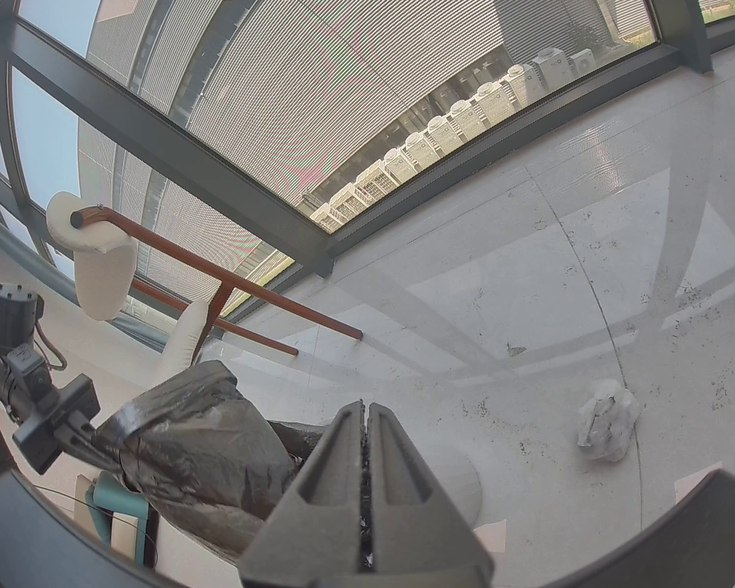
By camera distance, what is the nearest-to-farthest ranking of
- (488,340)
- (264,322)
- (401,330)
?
1. (488,340)
2. (401,330)
3. (264,322)

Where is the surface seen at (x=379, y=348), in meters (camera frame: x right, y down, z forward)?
(0.027, 0.129, 0.597)

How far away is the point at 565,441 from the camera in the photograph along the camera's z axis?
256 millimetres

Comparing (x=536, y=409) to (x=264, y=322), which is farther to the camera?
(x=264, y=322)

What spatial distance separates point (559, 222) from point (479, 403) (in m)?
0.34

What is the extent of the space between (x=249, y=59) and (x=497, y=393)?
34.05 inches

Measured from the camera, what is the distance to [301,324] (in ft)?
3.14

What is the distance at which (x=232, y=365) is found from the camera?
140.7 centimetres

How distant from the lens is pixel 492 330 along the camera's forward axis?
16.14 inches

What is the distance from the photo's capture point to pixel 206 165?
0.66 meters

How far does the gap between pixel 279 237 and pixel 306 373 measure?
0.45m

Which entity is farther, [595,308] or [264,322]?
[264,322]

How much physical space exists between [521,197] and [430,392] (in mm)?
432

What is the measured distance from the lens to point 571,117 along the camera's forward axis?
1.337ft

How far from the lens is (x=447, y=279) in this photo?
534mm

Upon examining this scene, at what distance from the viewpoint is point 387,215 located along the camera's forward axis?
0.79m

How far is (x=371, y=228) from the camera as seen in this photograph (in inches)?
33.26

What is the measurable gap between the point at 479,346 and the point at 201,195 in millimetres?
848

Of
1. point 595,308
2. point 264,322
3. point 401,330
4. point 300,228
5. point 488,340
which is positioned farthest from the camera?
point 264,322

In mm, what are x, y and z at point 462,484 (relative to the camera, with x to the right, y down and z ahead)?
(146, 296, 331)

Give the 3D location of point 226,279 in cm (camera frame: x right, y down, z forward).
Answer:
(-29.5, -2.7, 49.4)

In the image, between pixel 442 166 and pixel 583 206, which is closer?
pixel 583 206

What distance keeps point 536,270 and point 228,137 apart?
84.8 cm
